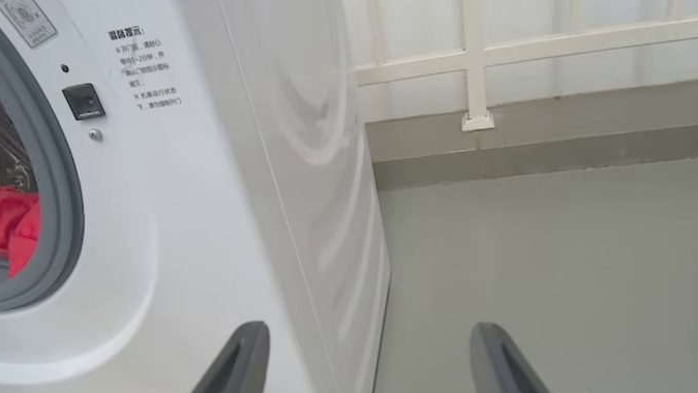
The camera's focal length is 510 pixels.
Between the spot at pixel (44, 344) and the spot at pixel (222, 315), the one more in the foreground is the spot at pixel (222, 315).
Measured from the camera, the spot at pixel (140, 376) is 424 mm away.
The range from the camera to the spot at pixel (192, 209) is 327 mm.
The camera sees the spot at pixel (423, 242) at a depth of 886 mm.
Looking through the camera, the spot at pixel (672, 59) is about 1054 mm away.
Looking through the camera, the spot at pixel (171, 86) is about 291 mm away.
